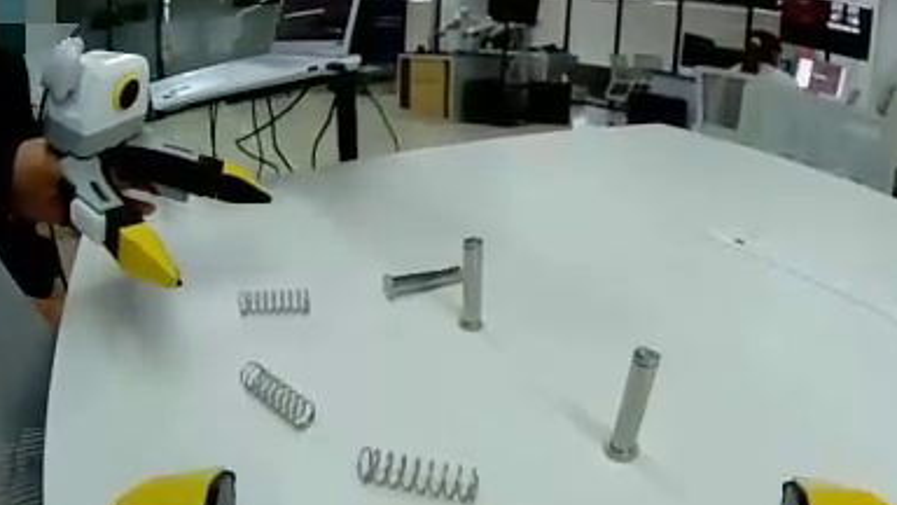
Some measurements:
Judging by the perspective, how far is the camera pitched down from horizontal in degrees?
25
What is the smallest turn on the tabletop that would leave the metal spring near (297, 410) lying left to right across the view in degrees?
37
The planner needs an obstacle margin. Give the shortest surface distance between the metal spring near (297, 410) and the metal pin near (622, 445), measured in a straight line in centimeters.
14.4
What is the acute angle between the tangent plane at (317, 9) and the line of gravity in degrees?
13
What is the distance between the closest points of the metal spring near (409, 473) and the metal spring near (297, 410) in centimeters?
3.8
